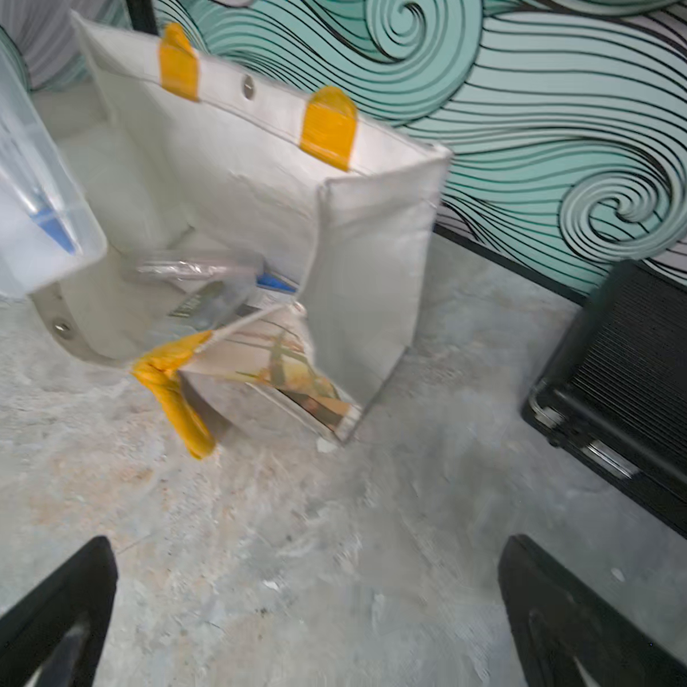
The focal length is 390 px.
Taken left-right from the claw, the bag at (x=216, y=161) is located 7.1 centimetres left.
The yellow handle at (x=154, y=368) is located 14.1 centimetres from the end effector's fingertips.
